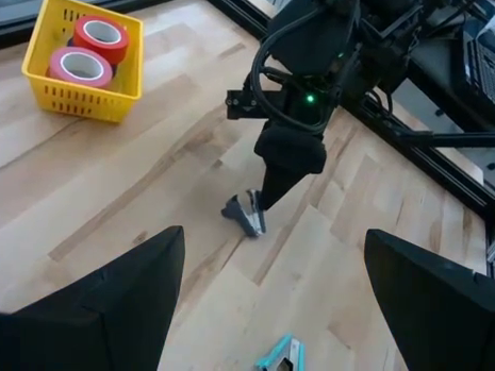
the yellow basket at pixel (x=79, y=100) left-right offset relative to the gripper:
left: 186 millimetres
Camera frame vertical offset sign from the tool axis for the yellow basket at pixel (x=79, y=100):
up
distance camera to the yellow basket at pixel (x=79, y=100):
363 millimetres
